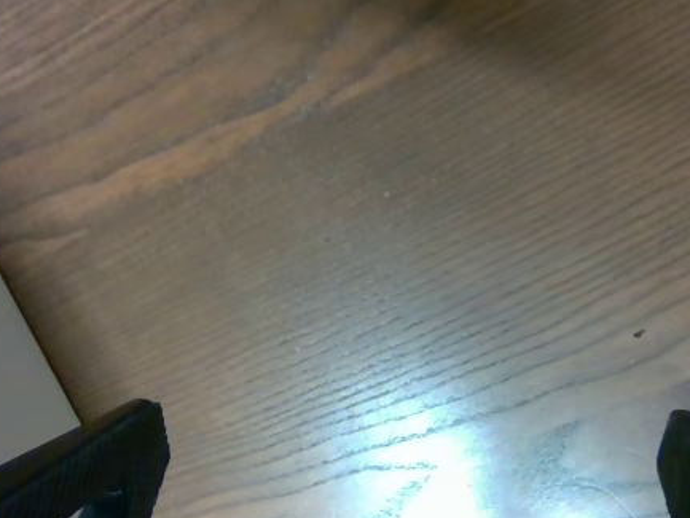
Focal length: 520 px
A straight line from the surface at <268, 243> to the surface at <29, 499> would be 19.0 centimetres long.
A straight line from the surface at <533, 233> to the surface at <129, 99> would be 20.2 centimetres long.
A straight line from the surface at <558, 263> to the surface at <252, 235> would be 14.5 centimetres long.
The camera sees the surface at <558, 263> at a depth of 22.5 centimetres.
From the camera's viewpoint, the farther of the surface at <129, 99> and the surface at <29, 499> is the surface at <129, 99>.
